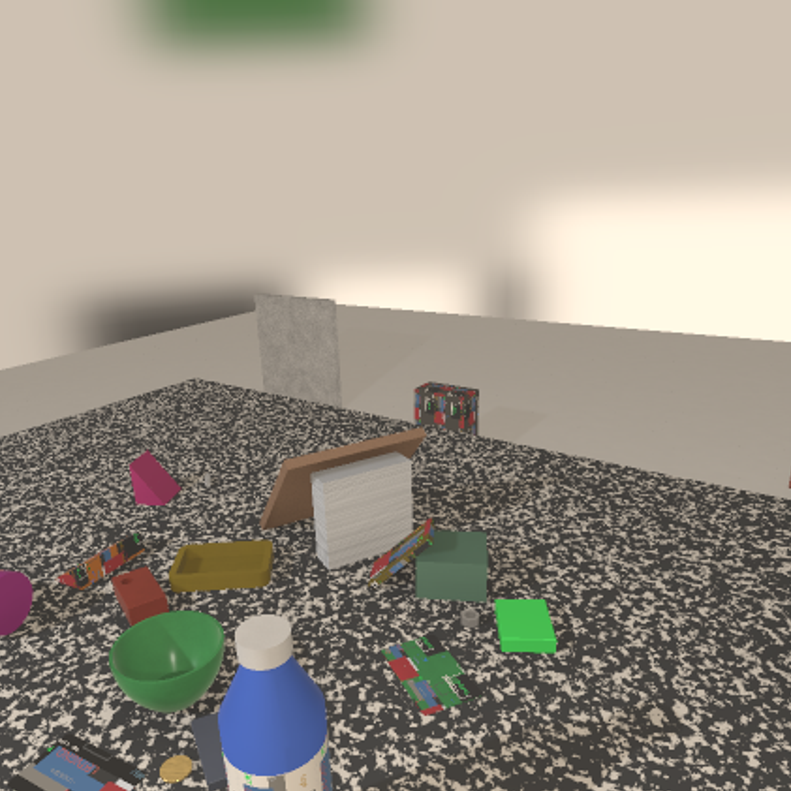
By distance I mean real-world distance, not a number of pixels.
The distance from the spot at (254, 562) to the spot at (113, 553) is 0.159m.
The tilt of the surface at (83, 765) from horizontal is 0 deg.
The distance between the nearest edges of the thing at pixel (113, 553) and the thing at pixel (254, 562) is 0.058m.
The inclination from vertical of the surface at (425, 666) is 90 deg.
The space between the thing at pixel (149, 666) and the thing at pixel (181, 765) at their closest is 0.038m.
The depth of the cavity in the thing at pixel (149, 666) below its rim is 0.046m.
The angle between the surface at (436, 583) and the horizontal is 90 deg.
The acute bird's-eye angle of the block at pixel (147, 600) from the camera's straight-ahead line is 35 deg.
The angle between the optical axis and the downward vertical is 73 deg.
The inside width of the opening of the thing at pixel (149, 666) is 0.086m.
